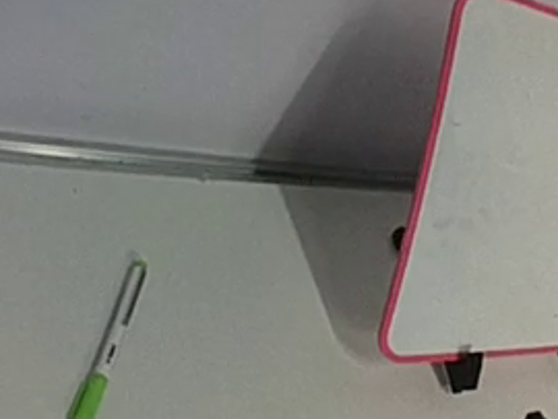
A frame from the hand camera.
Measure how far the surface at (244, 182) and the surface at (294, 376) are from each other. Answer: 7 inches
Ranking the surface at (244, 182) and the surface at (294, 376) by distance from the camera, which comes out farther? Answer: the surface at (244, 182)
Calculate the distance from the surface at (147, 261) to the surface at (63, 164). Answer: 4 inches
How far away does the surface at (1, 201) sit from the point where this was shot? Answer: 19 inches
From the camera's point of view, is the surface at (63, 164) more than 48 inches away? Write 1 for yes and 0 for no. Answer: 0
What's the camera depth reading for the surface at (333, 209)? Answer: 25 inches
